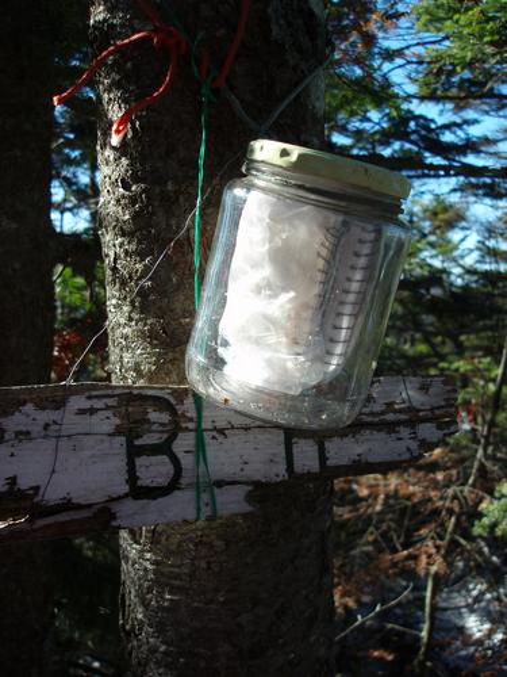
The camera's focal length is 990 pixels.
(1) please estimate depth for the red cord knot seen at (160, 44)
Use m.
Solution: 0.602 metres
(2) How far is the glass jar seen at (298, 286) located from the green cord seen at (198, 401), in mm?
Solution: 98 millimetres
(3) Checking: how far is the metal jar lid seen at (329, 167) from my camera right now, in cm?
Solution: 52.8 centimetres
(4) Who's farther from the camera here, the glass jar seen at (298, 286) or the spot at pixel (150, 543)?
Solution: the spot at pixel (150, 543)
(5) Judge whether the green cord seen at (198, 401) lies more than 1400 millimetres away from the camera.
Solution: no
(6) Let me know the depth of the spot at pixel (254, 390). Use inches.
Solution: 21.8 inches
